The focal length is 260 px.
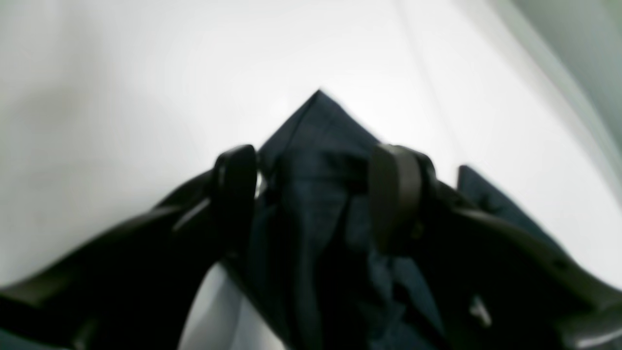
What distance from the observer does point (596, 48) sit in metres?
0.38

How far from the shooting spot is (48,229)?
0.409 ft

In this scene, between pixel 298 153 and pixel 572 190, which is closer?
pixel 298 153

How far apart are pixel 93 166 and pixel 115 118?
0.099 ft

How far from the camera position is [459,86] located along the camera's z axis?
306mm

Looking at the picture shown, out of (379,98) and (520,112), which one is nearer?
(379,98)

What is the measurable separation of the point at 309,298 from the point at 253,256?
0.04 meters

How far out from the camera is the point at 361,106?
0.764ft

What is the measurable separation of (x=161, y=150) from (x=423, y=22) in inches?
12.38

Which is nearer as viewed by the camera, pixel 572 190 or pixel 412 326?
pixel 412 326

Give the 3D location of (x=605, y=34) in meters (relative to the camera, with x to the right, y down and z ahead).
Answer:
(0.411, -0.204, 0.363)

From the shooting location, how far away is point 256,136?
184 mm

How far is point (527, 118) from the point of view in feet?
1.16

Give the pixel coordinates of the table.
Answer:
(121, 72)

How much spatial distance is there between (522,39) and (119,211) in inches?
21.58

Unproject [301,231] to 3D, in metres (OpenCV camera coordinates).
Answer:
(-0.010, 0.035, 0.172)

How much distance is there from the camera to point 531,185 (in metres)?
0.31

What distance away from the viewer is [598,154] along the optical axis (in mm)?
423
